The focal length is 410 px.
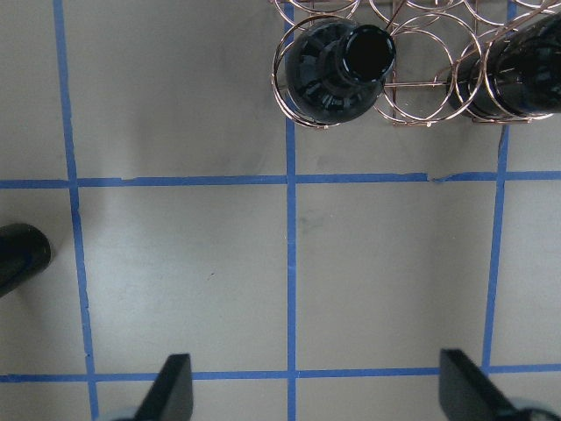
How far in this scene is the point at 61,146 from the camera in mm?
449

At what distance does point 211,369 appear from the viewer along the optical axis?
49.4cm

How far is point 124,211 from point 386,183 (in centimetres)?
30.0

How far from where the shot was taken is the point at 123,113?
444mm

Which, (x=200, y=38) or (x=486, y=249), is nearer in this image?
(x=200, y=38)

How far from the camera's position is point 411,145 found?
452 mm

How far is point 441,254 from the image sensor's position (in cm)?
47.2

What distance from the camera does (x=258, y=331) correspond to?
48.6 centimetres

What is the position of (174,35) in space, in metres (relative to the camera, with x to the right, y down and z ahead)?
(-0.118, -0.184, 0.432)

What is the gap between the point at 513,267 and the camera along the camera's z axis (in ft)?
1.560

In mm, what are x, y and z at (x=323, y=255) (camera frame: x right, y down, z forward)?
(43, 56, 472)

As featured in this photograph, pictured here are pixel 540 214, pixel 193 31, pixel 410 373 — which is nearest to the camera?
pixel 193 31

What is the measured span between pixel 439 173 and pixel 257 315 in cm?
26.8

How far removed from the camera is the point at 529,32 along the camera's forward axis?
0.299 meters

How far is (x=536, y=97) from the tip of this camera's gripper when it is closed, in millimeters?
261

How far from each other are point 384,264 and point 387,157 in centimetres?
12.4

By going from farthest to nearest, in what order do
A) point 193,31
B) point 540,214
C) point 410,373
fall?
point 410,373, point 540,214, point 193,31

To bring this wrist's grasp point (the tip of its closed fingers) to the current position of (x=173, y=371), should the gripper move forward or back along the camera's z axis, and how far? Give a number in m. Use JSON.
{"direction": "back", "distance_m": 0.030}

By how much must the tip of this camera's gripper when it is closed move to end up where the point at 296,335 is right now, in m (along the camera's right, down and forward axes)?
(0.003, 0.093, 0.328)

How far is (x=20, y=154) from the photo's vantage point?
0.451m

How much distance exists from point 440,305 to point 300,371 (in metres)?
0.187

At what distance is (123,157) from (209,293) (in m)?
0.183

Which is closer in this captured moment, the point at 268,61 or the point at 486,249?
the point at 268,61

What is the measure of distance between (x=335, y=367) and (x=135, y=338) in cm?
24.4

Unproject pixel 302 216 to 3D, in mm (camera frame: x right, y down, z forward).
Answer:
(20, 9, 464)

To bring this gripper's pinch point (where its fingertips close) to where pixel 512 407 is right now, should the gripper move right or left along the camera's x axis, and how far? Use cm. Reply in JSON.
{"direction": "right", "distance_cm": 5.2}

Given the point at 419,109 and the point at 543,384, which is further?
the point at 543,384
